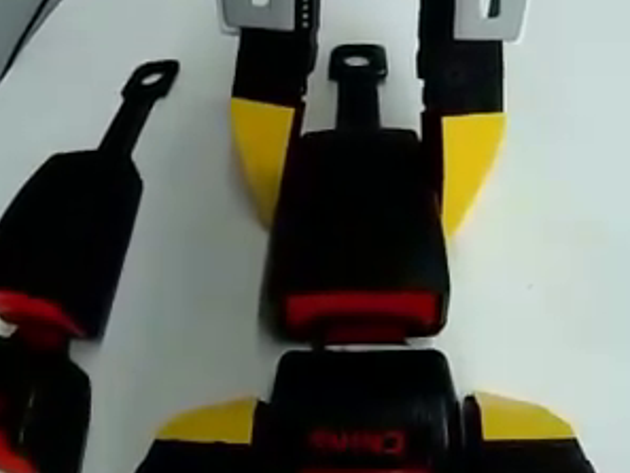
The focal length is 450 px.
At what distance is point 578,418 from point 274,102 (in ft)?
0.47

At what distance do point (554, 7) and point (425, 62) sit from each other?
199mm

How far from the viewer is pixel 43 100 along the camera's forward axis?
237 mm

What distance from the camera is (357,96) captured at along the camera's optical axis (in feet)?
0.61

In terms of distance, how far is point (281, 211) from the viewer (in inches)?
5.63

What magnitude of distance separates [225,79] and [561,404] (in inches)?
8.36

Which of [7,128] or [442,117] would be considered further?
[7,128]

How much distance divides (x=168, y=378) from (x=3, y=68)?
0.996 feet

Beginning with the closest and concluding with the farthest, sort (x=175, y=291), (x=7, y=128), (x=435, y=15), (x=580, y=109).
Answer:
(x=435, y=15)
(x=175, y=291)
(x=580, y=109)
(x=7, y=128)

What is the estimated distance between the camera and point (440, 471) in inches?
3.86

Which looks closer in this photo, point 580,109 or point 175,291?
point 175,291

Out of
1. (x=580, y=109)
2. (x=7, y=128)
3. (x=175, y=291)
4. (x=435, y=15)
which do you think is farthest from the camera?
(x=7, y=128)

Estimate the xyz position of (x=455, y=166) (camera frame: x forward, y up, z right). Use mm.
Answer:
(144, 23, 47)

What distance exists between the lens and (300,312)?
0.13 m

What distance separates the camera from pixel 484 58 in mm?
129

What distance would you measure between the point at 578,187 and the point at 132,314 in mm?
186

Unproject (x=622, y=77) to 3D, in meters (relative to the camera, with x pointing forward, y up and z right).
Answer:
(0.206, 0.091, 0.179)

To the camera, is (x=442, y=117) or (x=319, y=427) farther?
(x=442, y=117)

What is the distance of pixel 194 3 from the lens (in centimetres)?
27.9

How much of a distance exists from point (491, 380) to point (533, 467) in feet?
0.20

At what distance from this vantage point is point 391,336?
5.02 inches

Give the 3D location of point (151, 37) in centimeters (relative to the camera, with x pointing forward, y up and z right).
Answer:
(26.0, 12.8, -10.9)

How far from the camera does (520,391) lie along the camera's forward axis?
12.8cm
